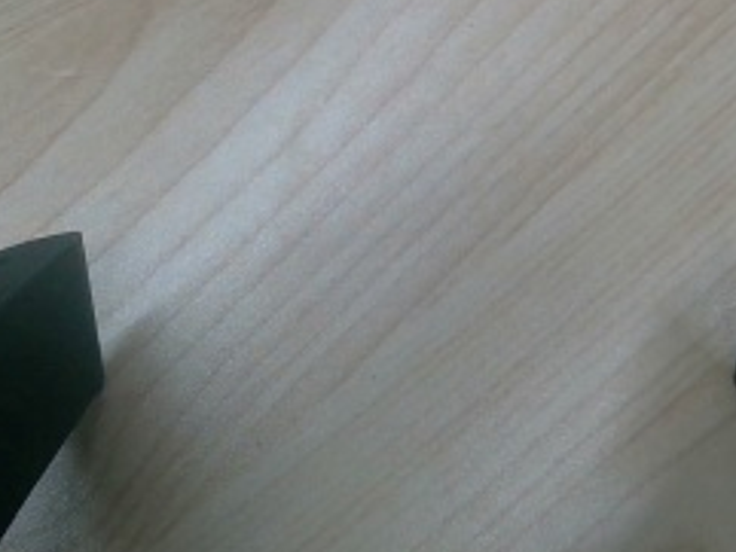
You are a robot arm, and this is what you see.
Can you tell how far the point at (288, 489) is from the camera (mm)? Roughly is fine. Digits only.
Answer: 96
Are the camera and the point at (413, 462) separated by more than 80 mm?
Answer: Yes
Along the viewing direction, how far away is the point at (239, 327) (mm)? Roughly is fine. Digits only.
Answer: 105
